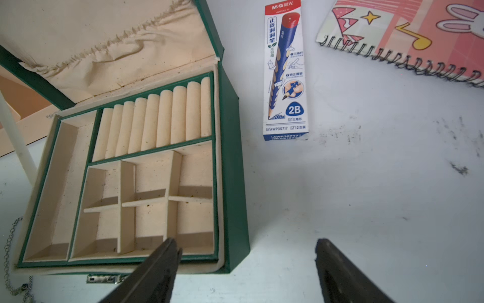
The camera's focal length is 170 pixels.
(1) In this picture, the jewelry box seen at [230, 157] is left of the gripper or right?
A. right
B. left
Solution: B.
(2) how far ahead along the gripper direction is the jewelry box seen at [230, 157]
A. 7 cm
B. 13 cm
C. 4 cm
D. 2 cm
Solution: A.
